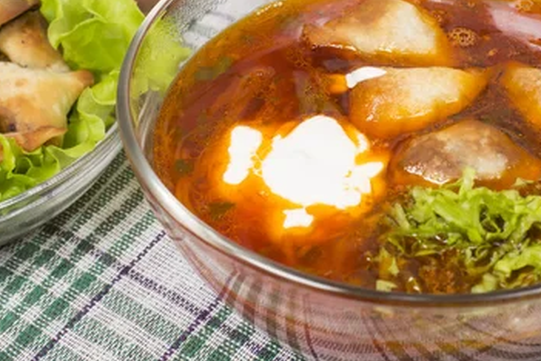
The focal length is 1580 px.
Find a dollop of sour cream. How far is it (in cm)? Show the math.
Position in the image: (305, 165)
Endpoints: (228, 158), (381, 172)
Span in pixels = √((381 − 228)² + (172 − 158)²) = 154 px
True span ≈ 4.9 cm
Depth = focal length × true span / span in pixels = 1580 × 4.9 / 154 = 50.3 cm
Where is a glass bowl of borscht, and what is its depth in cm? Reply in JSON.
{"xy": [423, 138], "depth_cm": 51.4}
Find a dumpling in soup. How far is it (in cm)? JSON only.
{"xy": [464, 155], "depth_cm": 50.2}
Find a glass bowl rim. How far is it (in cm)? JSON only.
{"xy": [421, 298], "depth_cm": 42.8}
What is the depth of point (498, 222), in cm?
47.3
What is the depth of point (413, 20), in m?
0.564
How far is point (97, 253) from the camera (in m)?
0.590
